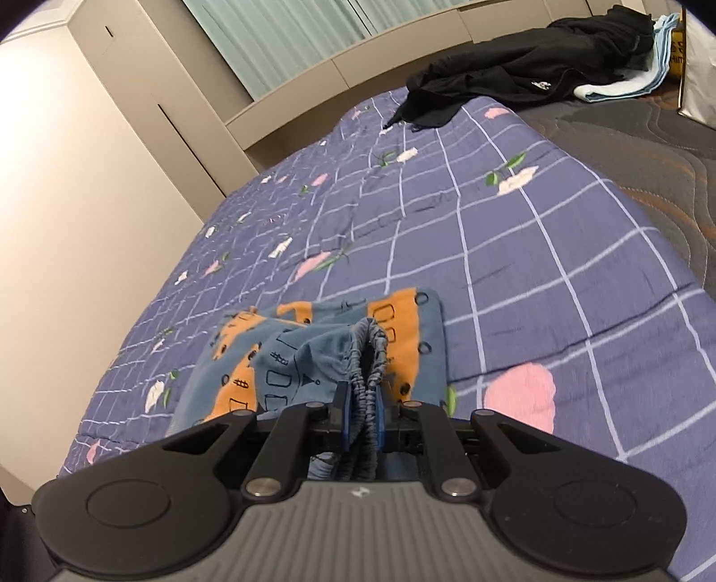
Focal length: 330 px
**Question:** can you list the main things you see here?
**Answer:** there's a bed with a patterned bedspread, a blue and orange garment, a black garment, a light blue and white cloth, a pale green curtain, beige panels and a black gripper.

**Question:** Give me the depth of the spot at pixel (607,248).
**Answer:** About 17.5 centimeters

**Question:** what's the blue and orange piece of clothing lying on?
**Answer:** it's lying on the purple-blue bedspread with white grid lines.

**Question:** what is distance of the spot at pixel (486,107) to the camera
**Answer:** About 44.4 centimeters

**Question:** Guess how far the quilted bedspread at (514,268) is from the lens.
**Answer:** About 21.9 centimeters

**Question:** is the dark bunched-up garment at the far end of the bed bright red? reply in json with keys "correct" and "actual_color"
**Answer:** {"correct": false, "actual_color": "black"}

